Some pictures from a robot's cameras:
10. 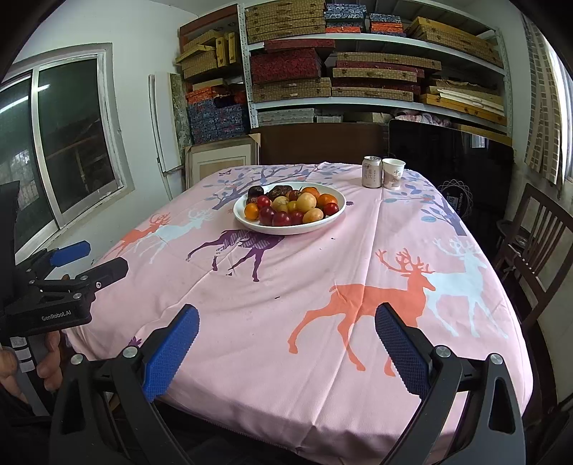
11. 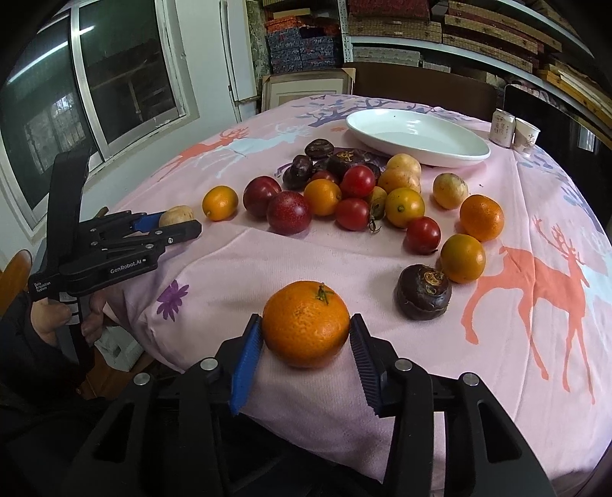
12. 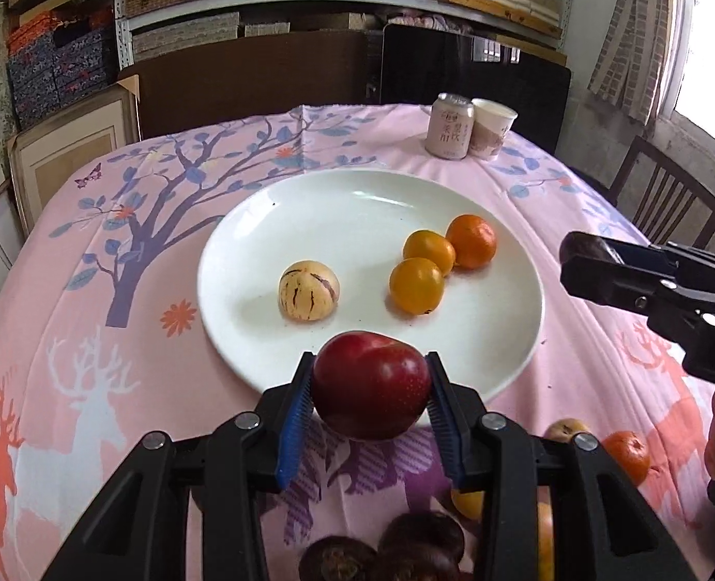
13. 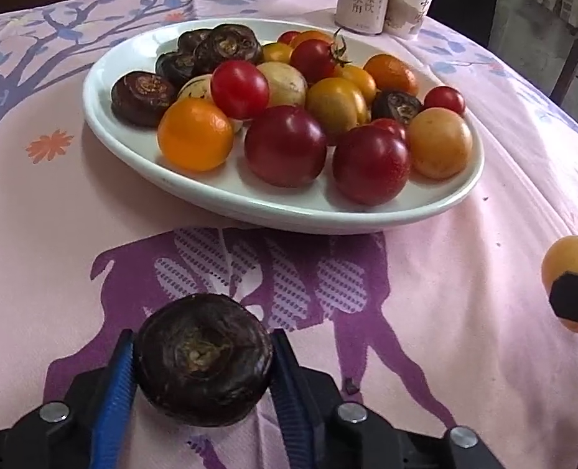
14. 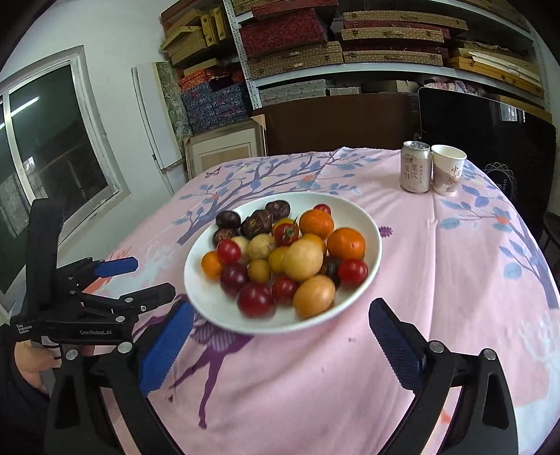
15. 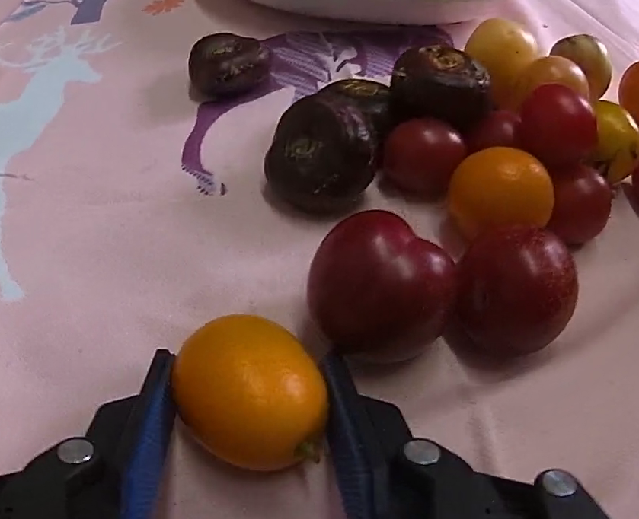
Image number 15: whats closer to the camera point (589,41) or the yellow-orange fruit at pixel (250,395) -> I'd say the yellow-orange fruit at pixel (250,395).
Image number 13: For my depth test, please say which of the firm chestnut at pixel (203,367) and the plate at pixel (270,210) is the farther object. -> I'd go with the plate.
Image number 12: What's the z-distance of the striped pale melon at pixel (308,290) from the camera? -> Estimated at 7.7 inches.
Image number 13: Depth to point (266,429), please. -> 4.8 inches, roughly.
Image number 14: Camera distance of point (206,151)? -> Somewhere near 54.4 inches.
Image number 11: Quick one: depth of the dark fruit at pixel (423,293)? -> I'd estimate 5.2 inches.
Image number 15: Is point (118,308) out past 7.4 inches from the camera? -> no
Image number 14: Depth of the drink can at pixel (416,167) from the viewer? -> The camera is 13.1 inches from the drink can at pixel (416,167).
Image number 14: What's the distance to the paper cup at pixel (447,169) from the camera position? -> Looks like 11.7 inches.
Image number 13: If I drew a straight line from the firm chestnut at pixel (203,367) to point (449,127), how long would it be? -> The distance is about 7.3 inches.
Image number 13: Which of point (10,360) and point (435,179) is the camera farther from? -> Point (435,179) sits farther back.
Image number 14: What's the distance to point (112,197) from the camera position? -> 43.8 inches.
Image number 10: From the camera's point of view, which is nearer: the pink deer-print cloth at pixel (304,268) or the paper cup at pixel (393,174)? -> The pink deer-print cloth is closer.
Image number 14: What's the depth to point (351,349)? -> The camera is 6.9 inches from point (351,349).
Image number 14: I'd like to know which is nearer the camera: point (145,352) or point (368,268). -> Point (145,352) is closer.
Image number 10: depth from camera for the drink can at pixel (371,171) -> Somewhere near 23.5 inches.
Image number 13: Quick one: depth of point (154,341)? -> I'd estimate 4.0 inches.
